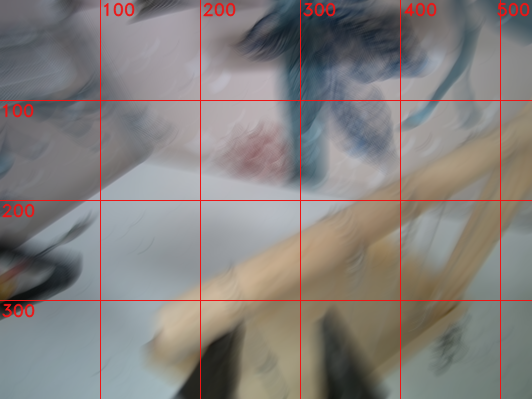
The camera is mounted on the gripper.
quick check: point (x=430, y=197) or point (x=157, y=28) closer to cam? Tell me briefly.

Point (x=430, y=197) is closest.

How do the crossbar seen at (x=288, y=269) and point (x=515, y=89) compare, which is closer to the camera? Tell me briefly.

Closer: the crossbar seen at (x=288, y=269)

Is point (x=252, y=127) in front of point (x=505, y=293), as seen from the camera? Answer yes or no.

no

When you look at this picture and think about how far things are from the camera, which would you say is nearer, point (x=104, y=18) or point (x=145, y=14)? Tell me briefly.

Point (x=145, y=14) is the nearer one.

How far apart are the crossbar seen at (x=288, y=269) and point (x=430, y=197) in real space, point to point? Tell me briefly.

It comes to 0.074m.

